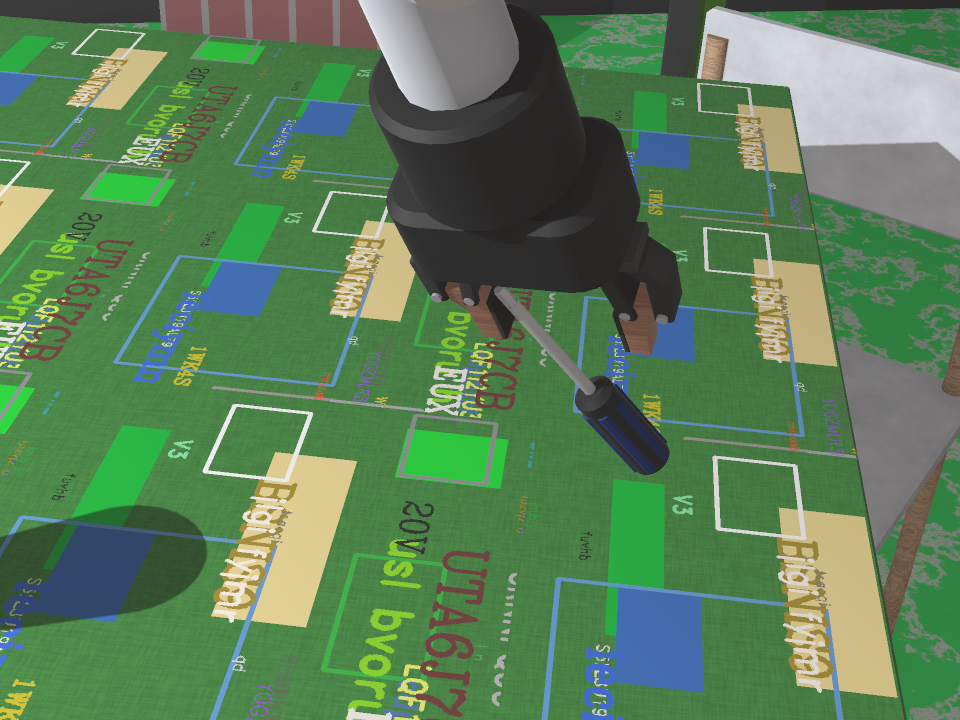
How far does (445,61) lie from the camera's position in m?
0.43

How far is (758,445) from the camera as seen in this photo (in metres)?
0.90

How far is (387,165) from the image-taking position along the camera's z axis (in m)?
1.22

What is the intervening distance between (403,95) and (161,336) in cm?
55.5

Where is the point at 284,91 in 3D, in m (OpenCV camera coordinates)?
(-0.188, -0.259, 1.338)

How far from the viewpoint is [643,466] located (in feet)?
2.12

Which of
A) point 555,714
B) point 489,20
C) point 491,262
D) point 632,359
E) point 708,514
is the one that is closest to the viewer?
point 489,20

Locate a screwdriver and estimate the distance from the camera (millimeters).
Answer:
(601, 402), 616 millimeters

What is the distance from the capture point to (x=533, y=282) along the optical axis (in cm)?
50.7

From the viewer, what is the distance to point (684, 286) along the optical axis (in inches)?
41.93

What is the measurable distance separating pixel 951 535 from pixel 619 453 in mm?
1716

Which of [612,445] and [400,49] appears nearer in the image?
[400,49]

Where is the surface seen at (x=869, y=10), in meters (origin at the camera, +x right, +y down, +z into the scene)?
(1.198, -1.075, 4.270)

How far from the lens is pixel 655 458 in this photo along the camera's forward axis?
0.65 metres

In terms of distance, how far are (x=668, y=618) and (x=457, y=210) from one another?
14.37 inches

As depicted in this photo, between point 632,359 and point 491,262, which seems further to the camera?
point 632,359

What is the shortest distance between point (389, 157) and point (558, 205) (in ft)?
2.51

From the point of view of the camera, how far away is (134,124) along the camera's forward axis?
1.26 metres
